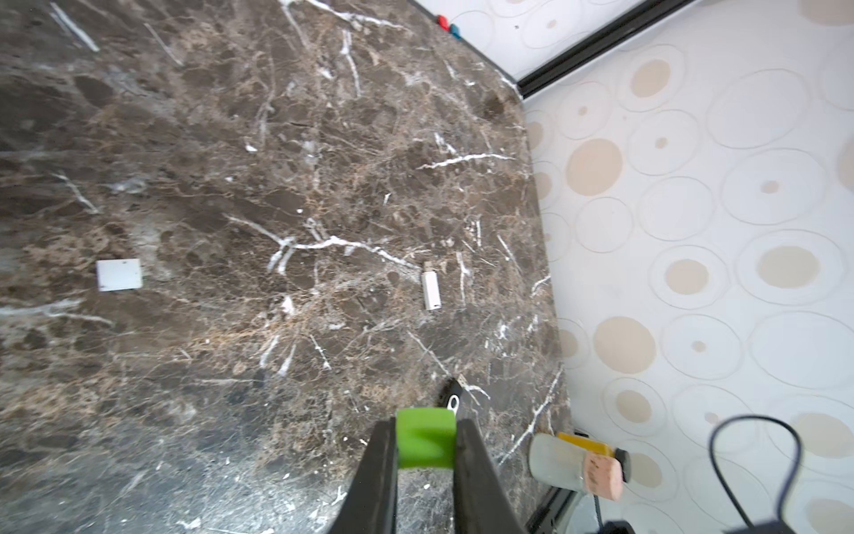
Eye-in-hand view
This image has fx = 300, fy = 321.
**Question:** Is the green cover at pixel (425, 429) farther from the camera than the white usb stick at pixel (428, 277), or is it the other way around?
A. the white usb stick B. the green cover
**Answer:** A. the white usb stick

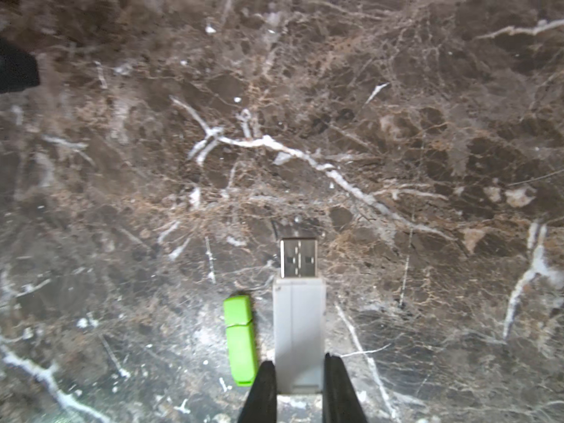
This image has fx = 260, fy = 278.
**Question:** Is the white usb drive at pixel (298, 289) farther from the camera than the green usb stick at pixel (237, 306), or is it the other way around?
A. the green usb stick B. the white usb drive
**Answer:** A. the green usb stick

